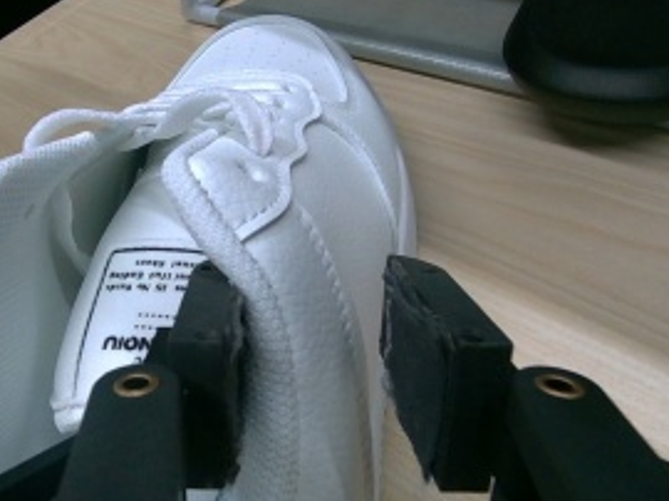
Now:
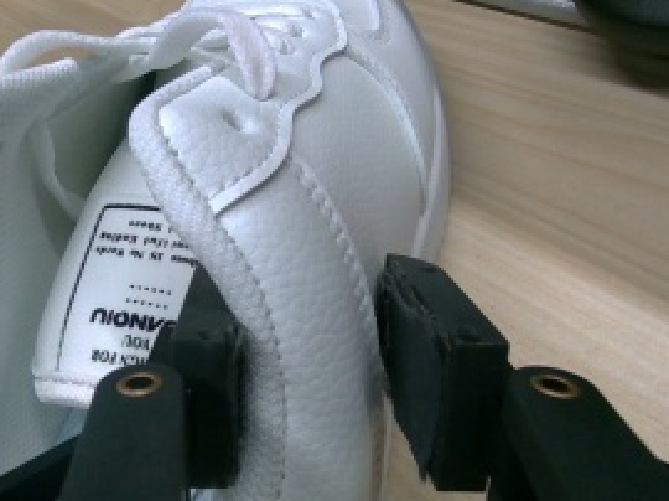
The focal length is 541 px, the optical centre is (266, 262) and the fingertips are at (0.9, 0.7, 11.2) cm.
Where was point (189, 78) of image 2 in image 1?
[202, 137]
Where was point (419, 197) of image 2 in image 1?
[392, 241]
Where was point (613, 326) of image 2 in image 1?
[567, 352]
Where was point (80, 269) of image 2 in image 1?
[92, 305]
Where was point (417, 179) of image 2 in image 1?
[389, 226]
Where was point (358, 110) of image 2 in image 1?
[336, 168]
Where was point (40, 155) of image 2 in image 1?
[59, 215]
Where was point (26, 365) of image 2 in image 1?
[45, 400]
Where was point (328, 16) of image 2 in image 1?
[303, 90]
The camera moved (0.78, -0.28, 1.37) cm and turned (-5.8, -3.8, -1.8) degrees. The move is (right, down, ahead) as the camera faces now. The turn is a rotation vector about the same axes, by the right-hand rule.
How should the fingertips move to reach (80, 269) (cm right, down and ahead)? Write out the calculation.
In image 1: (92, 305)
Lens distortion: small
Without the rotation = (92, 305) rotated by (5.8, 3.8, 1.8) degrees = (131, 245)
Disparity in x = 131 - 80 = 51 px
Pixels from centre = 131 - 266 = -135 px
Depth = (focal length × move right - pixels from centre × move ahead) / disparity = (541 × 0.78 - (-135) × 1.37) / 51 = (421.98 - (-184.95)) / 51 = 606.93 / 51 = 11.9 cm
Right of the camera = (x - centre x) × depth / focal length = (80 - 266) × 11.9 / 541 = -4.1 cm
Down from the camera = (y - centre y) × depth / focal length = (269 - 262) × 11.9 / 541 = 0.2 cm
Offset = (right, down, depth) - fingertips = (-4.1, 0.2, 11.9) - (0.9, 0.7, 11.2) = (-5.0, -0.5, 0.7) cm
Between the fingers? maybe
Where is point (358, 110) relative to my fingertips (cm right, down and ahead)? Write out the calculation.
In image 1: (336, 168)
Lens distortion: small
Without the rotation = (336, 168) rotated by (5.8, 3.8, 1.8) degrees = (379, 112)
Disparity in x = 379 - 358 = 21 px
Pixels from centre = 379 - 266 = 113 px
Depth = (focal length × move right - pixels from centre × move ahead) / disparity = (541 × 0.78 - 113 × 1.37) / 21 = (421.98 - 154.81) / 21 = 267.17 / 21 = 12.7 cm
Right of the camera = (x - centre x) × depth / focal length = (358 - 266) × 12.7 / 541 = 2.2 cm
Down from the camera = (y - centre y) × depth / focal length = (110 - 262) × 12.7 / 541 = -3.6 cm
Offset = (right, down, depth) - fingertips = (2.2, -3.6, 12.7) - (0.9, 0.7, 11.2) = (1.3, -4.3, 1.5) cm
Between the fingers? no
